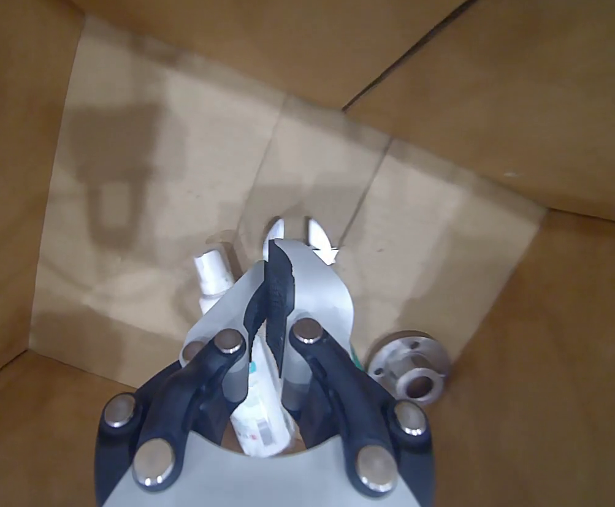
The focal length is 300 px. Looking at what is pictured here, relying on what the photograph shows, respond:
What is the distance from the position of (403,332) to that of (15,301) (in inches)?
9.92

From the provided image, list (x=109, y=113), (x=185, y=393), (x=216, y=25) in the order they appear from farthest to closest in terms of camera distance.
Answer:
(x=109, y=113) → (x=216, y=25) → (x=185, y=393)

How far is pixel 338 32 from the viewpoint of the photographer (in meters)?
0.08

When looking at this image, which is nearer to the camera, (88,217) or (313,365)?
(313,365)

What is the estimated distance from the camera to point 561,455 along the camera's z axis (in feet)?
0.44

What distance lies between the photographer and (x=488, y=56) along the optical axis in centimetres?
7.1

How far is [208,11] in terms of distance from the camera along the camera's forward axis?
96mm

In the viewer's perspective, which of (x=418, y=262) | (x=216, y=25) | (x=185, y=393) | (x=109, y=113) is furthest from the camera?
(x=418, y=262)

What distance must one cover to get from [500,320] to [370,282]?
89 mm

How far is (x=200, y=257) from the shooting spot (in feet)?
0.55

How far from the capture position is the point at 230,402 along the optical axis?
0.09m

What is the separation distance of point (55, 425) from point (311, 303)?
0.588 feet

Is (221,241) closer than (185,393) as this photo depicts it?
No

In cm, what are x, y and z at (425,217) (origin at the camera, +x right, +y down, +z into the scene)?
(7.1, -2.2, 18.5)

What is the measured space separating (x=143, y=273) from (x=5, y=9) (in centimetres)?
13.8

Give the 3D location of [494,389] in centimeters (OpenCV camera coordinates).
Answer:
(11.3, 8.2, 18.0)

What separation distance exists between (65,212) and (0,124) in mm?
61

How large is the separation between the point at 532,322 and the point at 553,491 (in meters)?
0.09

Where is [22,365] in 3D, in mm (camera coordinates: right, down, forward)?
(-191, 75, 166)

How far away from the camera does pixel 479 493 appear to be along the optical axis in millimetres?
160

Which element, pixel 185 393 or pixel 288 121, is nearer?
pixel 185 393

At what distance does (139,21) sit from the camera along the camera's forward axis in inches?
4.86

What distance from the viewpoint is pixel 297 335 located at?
83 millimetres
